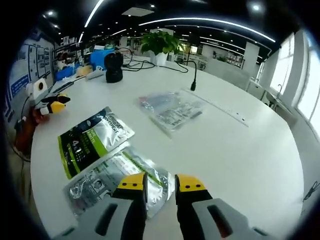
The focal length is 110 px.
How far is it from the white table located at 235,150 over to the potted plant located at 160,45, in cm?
78.7 cm
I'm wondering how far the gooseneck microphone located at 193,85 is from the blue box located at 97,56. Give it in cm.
60.9 cm
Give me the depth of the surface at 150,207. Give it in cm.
10.5 cm
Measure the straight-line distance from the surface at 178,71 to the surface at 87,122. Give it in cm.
63.9 cm
